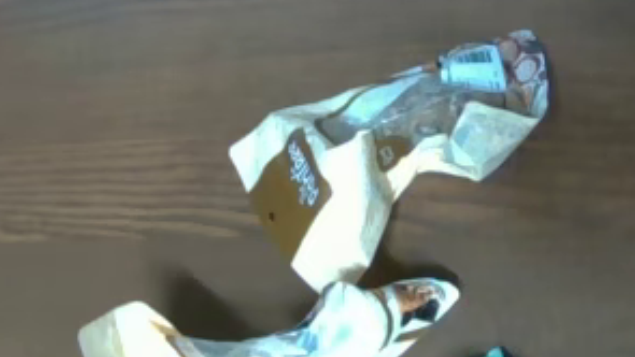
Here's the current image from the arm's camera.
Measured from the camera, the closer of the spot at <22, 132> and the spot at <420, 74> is the spot at <420, 74>.
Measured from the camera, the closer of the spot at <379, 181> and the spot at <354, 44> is the spot at <379, 181>.
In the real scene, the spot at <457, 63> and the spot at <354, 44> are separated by 0.09 meters, point to point.
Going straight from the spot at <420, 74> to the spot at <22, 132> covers 0.33 meters.
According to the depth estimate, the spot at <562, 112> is 0.45 meters from the camera.
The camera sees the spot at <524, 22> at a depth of 0.48 meters.
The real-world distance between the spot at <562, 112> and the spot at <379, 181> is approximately 0.13 meters.
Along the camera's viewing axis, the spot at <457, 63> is 0.45 meters out.
